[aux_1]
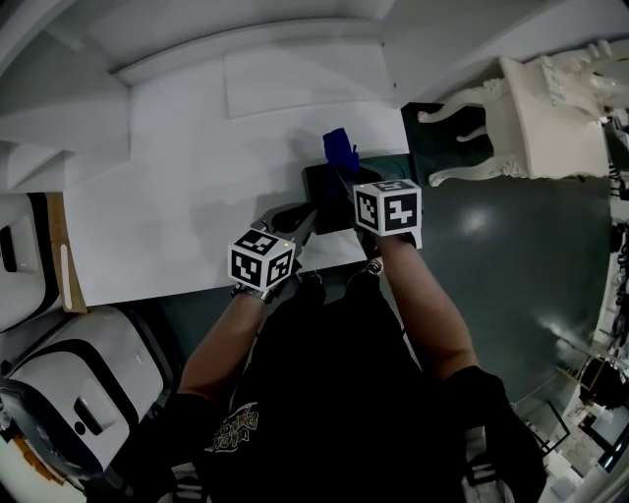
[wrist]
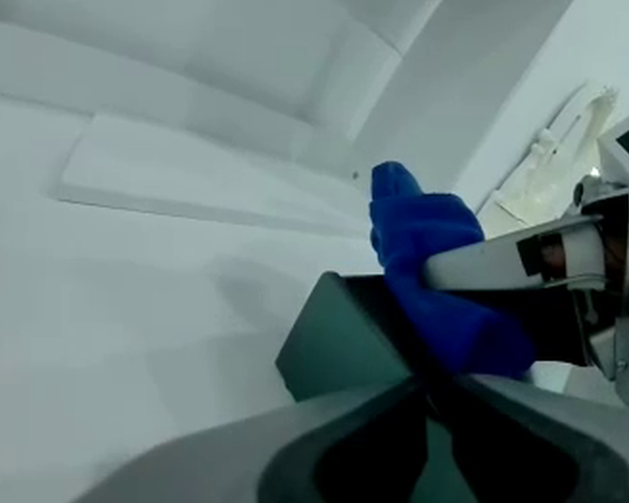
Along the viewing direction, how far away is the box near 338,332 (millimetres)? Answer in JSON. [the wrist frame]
{"result_mm": 143}

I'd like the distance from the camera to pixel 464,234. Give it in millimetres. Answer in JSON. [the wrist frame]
{"result_mm": 163}

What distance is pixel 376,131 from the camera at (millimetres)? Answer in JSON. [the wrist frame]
{"result_mm": 493}

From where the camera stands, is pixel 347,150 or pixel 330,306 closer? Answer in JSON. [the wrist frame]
{"result": "pixel 330,306"}

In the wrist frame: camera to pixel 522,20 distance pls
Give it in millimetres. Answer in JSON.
{"result_mm": 261}

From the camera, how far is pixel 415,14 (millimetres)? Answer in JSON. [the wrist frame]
{"result_mm": 406}

